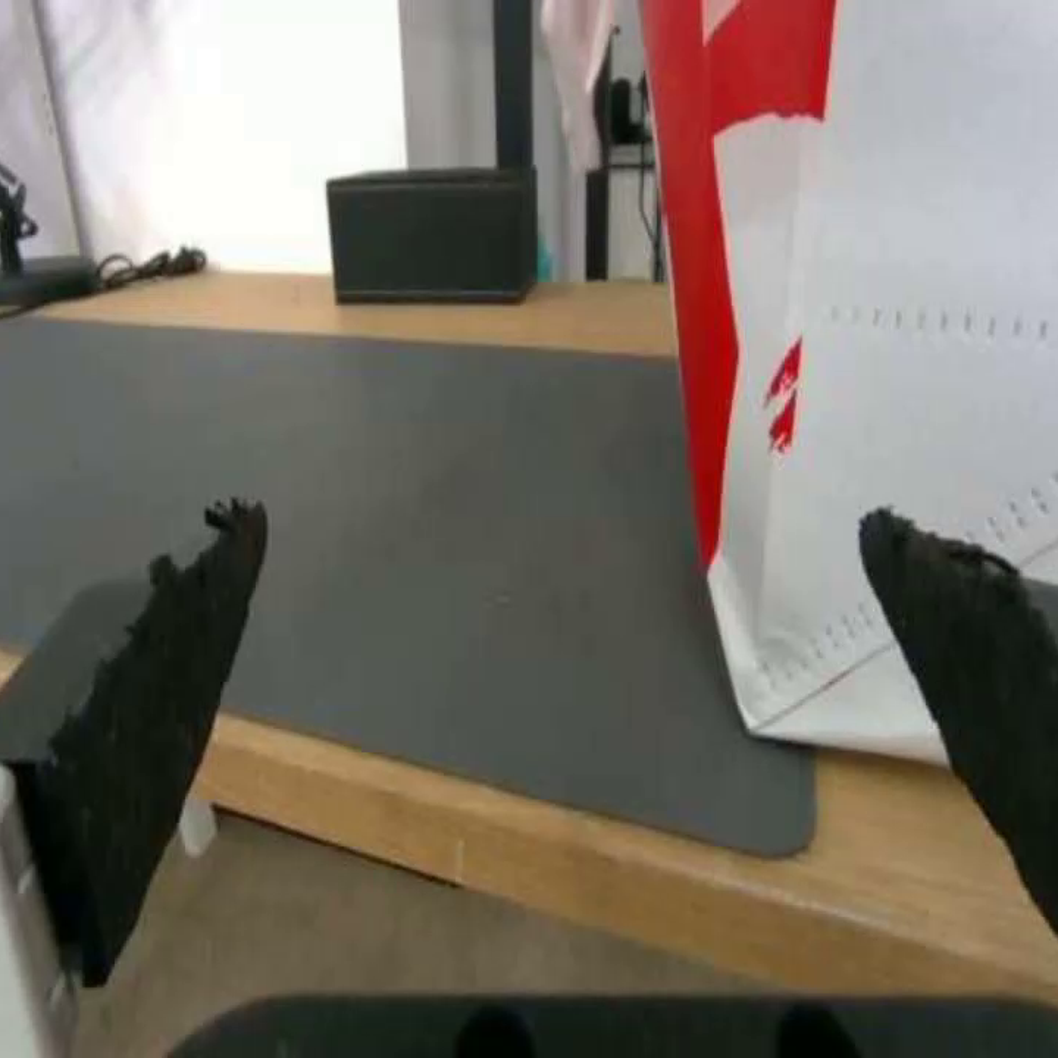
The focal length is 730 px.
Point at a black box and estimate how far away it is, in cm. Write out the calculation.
Position in the image: (431, 232)
Edge pixels: (330, 238), (534, 234)
Span in the image = √((534 − 330)² + (238 − 234)²) = 204 px
Actual span ≈ 21.1 cm
Depth = focal length × actual span ÷ span in the image = 730 × 21.1 ÷ 204 = 75.5 cm
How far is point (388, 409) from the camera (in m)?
0.52
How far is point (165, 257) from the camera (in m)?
0.96
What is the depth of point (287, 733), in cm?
27.4
